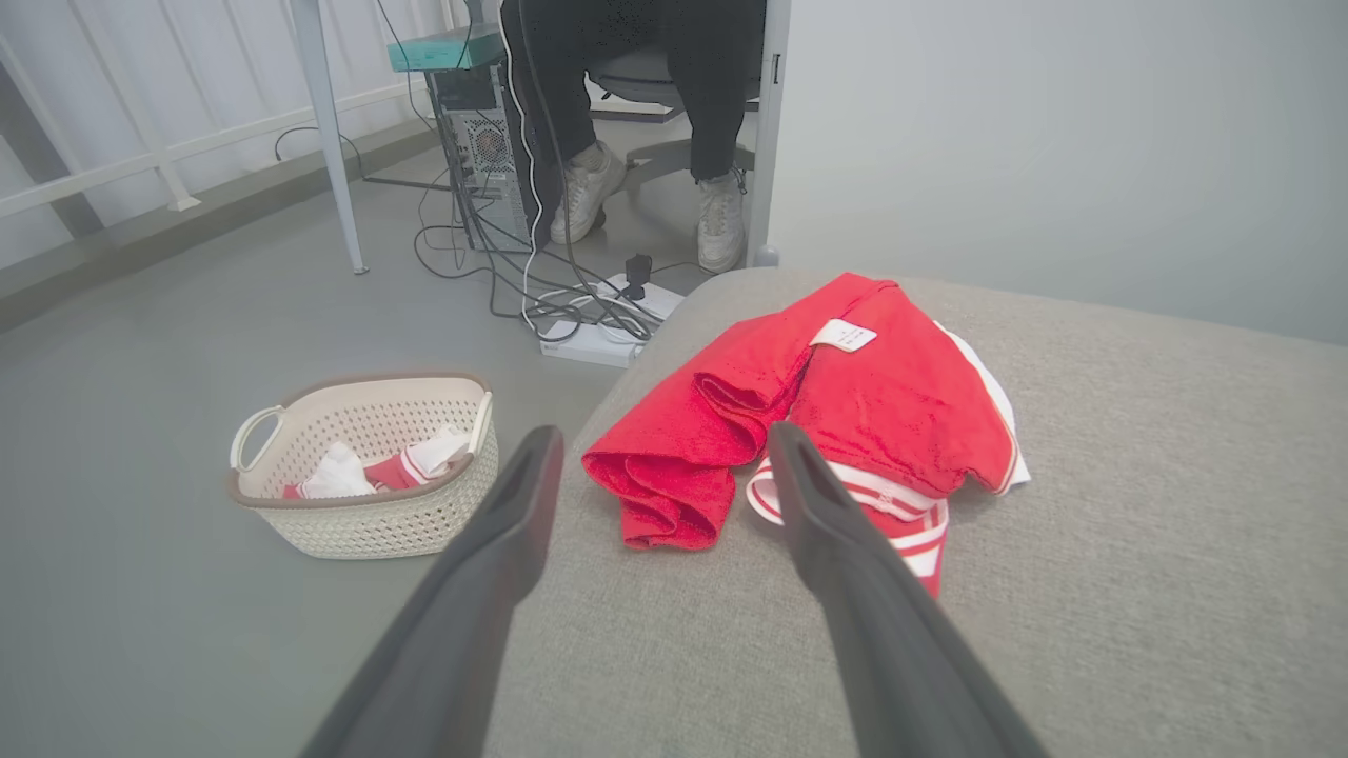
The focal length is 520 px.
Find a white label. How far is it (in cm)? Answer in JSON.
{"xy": [845, 335], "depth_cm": 29.3}
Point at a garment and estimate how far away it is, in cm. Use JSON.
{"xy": [582, 30], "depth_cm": 98.8}
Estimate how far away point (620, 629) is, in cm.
23.5
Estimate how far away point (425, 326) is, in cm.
121.2
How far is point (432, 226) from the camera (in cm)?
162.5
